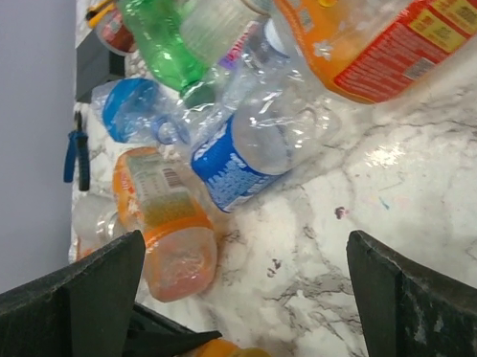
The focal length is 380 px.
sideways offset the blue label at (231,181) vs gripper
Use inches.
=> 0.6 inches to the left or so.
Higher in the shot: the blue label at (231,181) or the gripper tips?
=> The blue label at (231,181) is higher in the shot.
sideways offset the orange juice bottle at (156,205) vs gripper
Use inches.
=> 3.3 inches to the left or so.
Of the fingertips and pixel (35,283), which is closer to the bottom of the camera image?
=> Pixel (35,283) is closer to the bottom edge than the fingertips.
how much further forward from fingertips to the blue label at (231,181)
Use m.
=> Still 0.121 metres.
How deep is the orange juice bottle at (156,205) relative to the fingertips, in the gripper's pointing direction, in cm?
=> About 12.2 centimetres along the axis.
